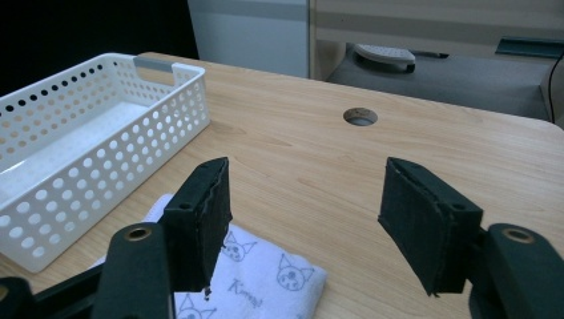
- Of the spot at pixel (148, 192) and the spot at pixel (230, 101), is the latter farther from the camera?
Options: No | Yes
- Yes
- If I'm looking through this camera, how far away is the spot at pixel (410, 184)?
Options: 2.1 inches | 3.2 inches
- 3.2 inches
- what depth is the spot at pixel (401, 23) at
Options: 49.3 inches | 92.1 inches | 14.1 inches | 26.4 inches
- 49.3 inches
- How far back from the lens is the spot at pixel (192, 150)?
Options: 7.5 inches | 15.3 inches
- 15.3 inches
